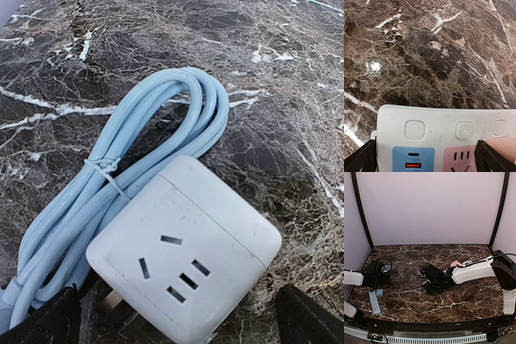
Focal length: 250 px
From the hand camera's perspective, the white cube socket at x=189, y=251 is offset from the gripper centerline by 2.9 cm up.
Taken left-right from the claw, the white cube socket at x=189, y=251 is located 0.2 cm to the right.
